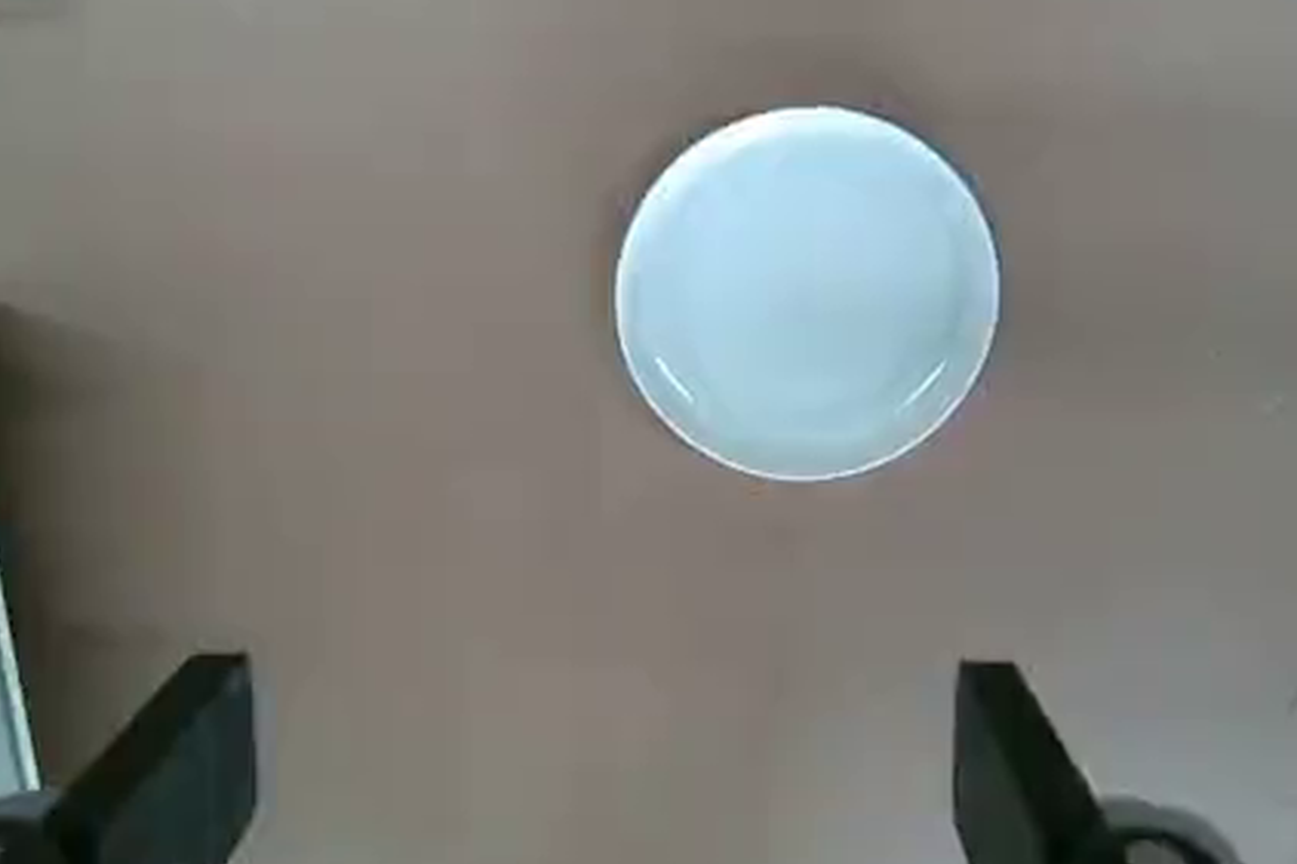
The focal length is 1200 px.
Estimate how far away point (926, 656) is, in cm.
64.8
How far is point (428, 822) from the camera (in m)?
0.674
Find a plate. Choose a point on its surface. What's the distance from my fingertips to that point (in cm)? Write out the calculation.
Where the fingertips would meet: pixel (612, 677), depth ≈ 15.6 cm
Plate: pixel (809, 256), depth ≈ 59.0 cm
Forward = object depth − fingertip depth = 59.0 − 15.6 = 43.4 cm
Right of the fingertips ≈ 7.5 cm
Down from the fingertips ≈ -6.7 cm
Total distance = √(forward² + right² + down²) = √(43.4² + 7.5² + (-6.7)²) = 44.5 cm
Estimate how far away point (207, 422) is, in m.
0.618
